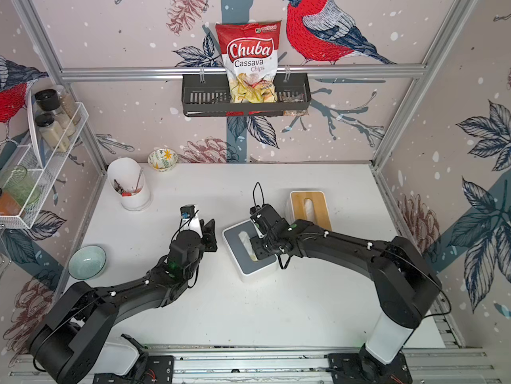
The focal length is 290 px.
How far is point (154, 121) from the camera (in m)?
1.125
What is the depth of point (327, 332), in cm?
81.0
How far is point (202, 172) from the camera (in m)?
1.210
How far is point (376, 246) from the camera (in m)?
0.521
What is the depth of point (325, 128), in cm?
117.6
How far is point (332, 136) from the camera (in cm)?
120.4
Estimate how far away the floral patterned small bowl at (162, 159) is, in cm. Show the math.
Edge pixels: (147, 159), (177, 159)
Physical size ≈ 12.5 cm
Size in pixels = 177 - 147 = 30 px
Depth = focal length · physical size / size in pixels = 290 · 12.5 / 30 = 120.8 cm
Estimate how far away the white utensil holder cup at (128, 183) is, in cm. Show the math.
Edge pixels: (120, 156), (137, 210)
Physical size ≈ 20.2 cm
Size in pixels = √((137 - 120)² + (210 - 156)²) = 57 px
Depth = focal length · physical size / size in pixels = 290 · 20.2 / 57 = 102.8 cm
